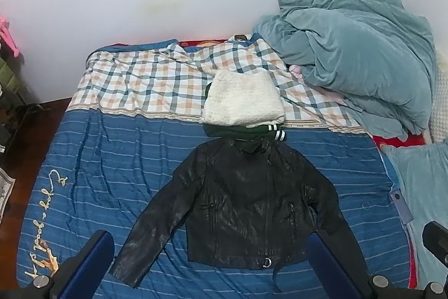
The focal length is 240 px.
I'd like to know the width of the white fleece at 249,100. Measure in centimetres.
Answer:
28.6 centimetres
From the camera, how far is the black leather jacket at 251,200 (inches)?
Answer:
29.1 inches
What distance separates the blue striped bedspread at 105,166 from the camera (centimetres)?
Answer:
83.8 centimetres
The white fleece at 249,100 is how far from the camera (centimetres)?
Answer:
85.2 centimetres
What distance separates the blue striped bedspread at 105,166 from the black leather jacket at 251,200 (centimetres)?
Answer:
55.2 centimetres
